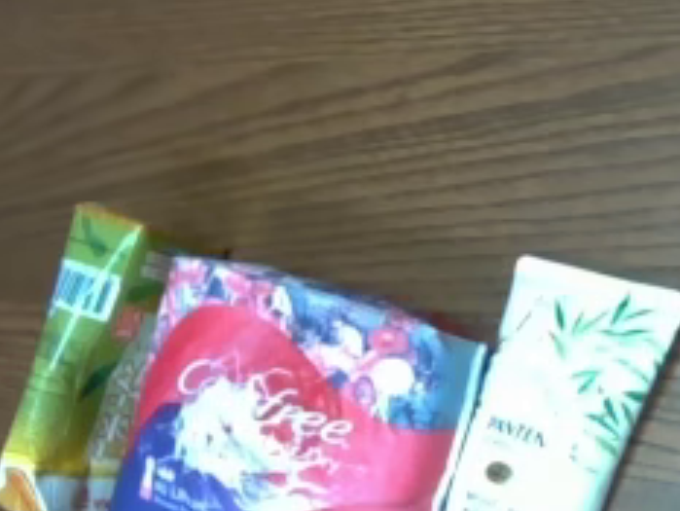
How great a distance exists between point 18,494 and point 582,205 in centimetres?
25.9

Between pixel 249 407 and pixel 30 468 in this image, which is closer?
pixel 249 407

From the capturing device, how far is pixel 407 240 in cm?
41.4

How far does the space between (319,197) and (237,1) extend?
11.5cm

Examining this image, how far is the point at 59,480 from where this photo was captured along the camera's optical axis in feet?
1.346

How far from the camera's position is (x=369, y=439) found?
0.338 metres

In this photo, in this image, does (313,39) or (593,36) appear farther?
(313,39)

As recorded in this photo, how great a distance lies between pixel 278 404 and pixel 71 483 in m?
0.115

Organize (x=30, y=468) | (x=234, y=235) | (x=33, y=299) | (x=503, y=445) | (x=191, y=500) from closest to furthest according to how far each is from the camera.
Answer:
(x=503, y=445)
(x=191, y=500)
(x=30, y=468)
(x=234, y=235)
(x=33, y=299)

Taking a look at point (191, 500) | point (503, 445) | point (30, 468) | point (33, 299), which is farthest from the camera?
point (33, 299)

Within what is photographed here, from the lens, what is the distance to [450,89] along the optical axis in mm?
419

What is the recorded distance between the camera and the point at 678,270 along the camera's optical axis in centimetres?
34.9

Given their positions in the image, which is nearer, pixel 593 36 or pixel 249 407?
pixel 249 407

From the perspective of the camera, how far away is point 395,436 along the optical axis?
0.336 m

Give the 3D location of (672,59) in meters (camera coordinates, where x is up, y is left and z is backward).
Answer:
(0.079, -0.133, -0.369)

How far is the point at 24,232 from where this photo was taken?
531 mm

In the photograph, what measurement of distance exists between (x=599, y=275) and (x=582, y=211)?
0.036m

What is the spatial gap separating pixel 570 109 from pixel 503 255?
0.066 meters

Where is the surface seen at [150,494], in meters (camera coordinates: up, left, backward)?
(-0.093, 0.071, -0.382)

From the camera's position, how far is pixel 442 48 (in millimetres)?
426

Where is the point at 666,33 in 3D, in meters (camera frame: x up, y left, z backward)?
(0.090, -0.131, -0.373)

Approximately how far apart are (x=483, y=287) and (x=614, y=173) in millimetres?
71

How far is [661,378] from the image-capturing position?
13.52 inches
